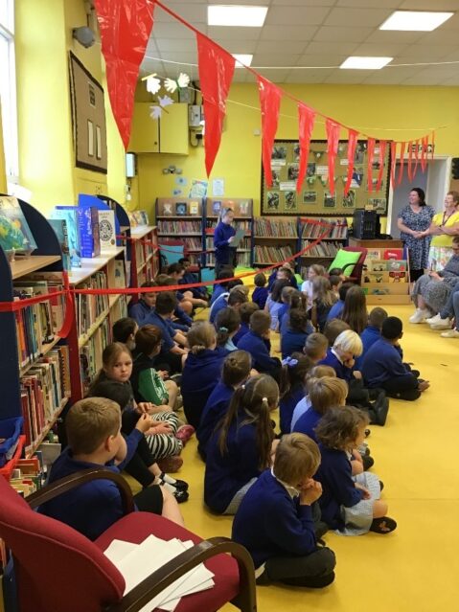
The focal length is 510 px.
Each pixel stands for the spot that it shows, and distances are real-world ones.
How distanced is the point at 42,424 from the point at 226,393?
0.94 meters

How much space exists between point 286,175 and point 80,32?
5.48 meters

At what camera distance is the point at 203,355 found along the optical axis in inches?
127

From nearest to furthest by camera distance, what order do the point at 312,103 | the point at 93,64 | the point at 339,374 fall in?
the point at 339,374 < the point at 93,64 < the point at 312,103

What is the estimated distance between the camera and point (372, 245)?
7789mm

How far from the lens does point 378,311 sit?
4270 millimetres

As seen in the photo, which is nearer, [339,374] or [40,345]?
[40,345]

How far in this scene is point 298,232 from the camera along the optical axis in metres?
8.95

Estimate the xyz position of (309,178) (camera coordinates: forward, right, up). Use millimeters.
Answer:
(9172, 1436, 2274)

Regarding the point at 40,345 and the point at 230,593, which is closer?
the point at 230,593

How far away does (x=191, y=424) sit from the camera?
3367mm

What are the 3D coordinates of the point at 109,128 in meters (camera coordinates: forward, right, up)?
(6.91, -1.61, 2.38)

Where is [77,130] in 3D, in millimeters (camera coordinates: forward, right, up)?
(4355, -1291, 1486)

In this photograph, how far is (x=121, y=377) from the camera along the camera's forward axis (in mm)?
2859

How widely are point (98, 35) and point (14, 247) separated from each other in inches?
153

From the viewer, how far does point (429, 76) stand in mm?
8281

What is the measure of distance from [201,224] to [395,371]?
5530mm

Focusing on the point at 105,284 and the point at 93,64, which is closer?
the point at 105,284

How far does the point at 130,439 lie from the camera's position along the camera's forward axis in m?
2.34

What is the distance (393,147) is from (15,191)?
6021 millimetres

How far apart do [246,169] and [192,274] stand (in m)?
2.59

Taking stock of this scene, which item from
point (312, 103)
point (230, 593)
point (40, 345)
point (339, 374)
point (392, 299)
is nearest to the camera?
point (230, 593)

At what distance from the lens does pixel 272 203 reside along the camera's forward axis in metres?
9.27
